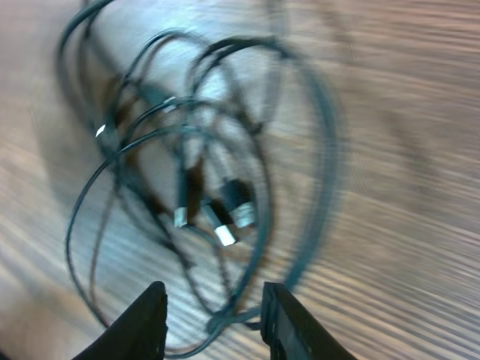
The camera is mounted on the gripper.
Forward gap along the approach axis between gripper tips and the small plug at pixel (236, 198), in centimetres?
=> 10.5
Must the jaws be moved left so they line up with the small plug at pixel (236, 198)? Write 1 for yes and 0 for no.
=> 0
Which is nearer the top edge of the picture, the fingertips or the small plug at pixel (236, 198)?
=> the small plug at pixel (236, 198)
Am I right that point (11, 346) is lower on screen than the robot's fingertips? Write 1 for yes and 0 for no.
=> 1
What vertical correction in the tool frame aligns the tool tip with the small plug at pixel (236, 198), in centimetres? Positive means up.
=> -2.3
